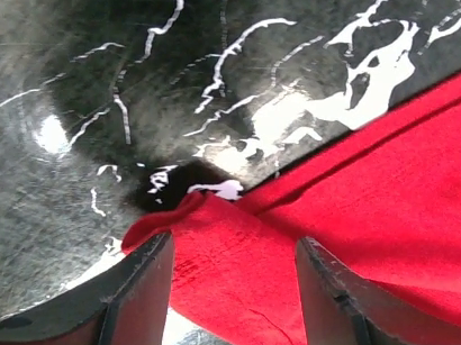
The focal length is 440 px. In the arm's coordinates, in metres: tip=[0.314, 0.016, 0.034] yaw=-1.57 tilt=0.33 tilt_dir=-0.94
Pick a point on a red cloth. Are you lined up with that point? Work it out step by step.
Red cloth: at (459, 202)
Where the gripper would land: (224, 222)
Error right in the picture: about 0.103 m
Error up in the picture: about -0.011 m (as if seen from straight overhead; perspective puts the point's pixel above the landing spot)
Picture right, in the arm's axes = (cos(yaw), sin(yaw)) = (cos(-1.57), sin(-1.57)) = (0.001, -1.000)
Picture up, in the arm's axes = (-sin(yaw), cos(yaw)) = (1.000, 0.001)
Move = error right * picture right + error up * picture up = 0.103 * (0.001, -1.000) + (-0.011) * (1.000, 0.001) = (-0.011, -0.103) m
Target = tip + move = (0.314, 0.016) + (-0.011, -0.103) = (0.303, -0.087) m
Length of the move = sqrt((-0.011)^2 + (-0.103)^2) = 0.104 m
Lined up (within 0.02 m)? 0.104 >= 0.02, so no
